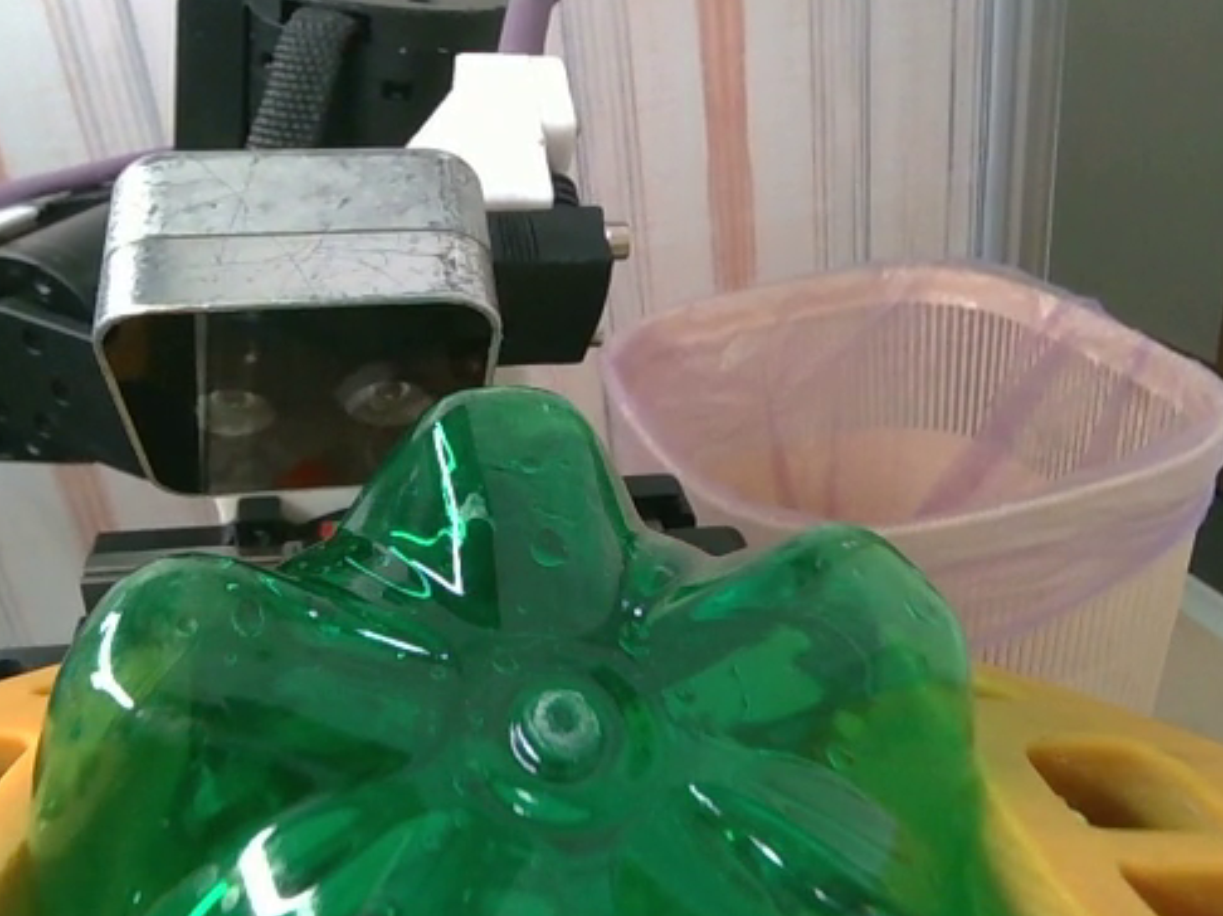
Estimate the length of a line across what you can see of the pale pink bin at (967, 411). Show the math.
Physical size ≈ 26.9 cm
Edges: (687, 307), (1189, 558)
Apparent size = √((1189 − 687)² + (558 − 307)²) = 561 px
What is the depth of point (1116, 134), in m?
2.300
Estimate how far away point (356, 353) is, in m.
0.113
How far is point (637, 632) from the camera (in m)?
0.062
